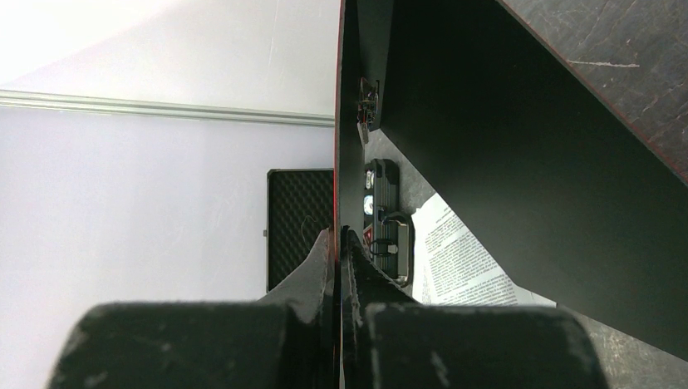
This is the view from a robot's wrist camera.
Looking at this photo, what's the depth of the spot at (292, 253)?
35.9 inches
What's the range from the camera to the spot at (22, 300)?
32.1 inches
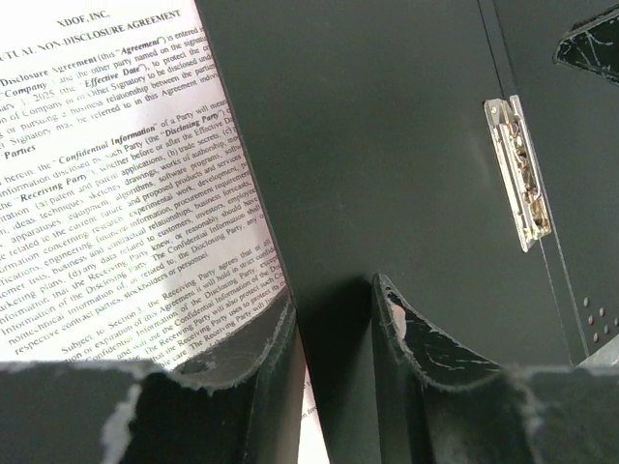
Looking at this photo, what's the depth of the spot at (450, 266)?
7.5 inches
What's the range from the camera to the spot at (569, 203)?
9.4 inches
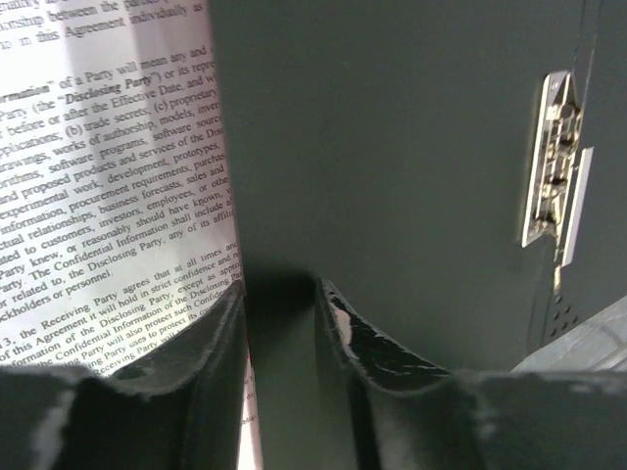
Looking at this photo, what's the depth of the spot at (86, 86)?
4.7 inches
What's the range from the camera to the spot at (296, 87)?
5.9 inches
